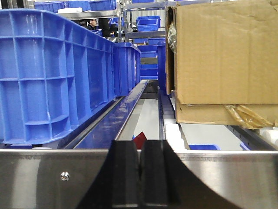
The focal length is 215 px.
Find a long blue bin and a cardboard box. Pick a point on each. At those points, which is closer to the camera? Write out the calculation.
Long blue bin: pixel (48, 74), depth ≈ 27.3 cm
Cardboard box: pixel (221, 52), depth ≈ 33.5 cm
Compare the depths: 27.3 < 33.5
Answer: long blue bin
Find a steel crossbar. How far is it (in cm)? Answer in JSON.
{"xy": [52, 178], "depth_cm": 17.7}
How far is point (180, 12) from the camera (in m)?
0.339
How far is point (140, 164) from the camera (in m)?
0.095
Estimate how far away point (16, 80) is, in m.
0.262
